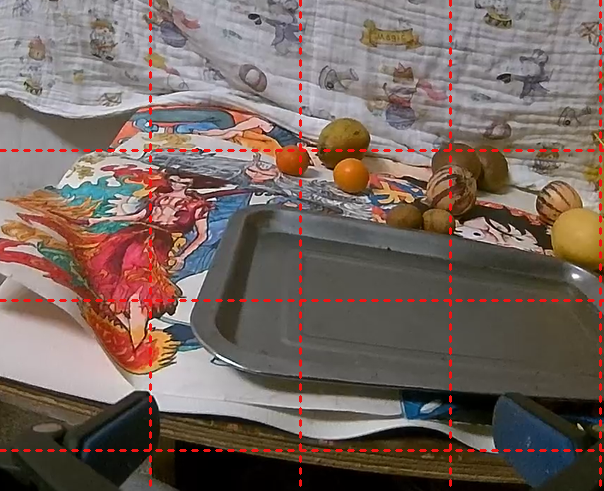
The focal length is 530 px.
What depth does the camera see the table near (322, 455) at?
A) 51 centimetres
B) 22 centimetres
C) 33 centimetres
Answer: B
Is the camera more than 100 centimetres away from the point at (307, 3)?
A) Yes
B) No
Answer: B
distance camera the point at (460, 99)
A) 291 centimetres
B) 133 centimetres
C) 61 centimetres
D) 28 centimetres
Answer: C
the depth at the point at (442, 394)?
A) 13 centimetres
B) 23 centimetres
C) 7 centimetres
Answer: B
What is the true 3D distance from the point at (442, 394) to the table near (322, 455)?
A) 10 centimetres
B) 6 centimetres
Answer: B
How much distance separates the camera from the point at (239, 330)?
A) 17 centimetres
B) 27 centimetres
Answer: B
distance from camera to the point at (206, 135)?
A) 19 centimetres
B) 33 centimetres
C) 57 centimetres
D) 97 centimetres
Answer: C
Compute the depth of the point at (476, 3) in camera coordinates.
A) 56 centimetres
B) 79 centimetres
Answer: A
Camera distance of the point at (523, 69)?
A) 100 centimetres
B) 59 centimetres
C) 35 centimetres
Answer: B
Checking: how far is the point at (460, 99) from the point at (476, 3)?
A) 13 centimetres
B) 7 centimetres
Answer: A
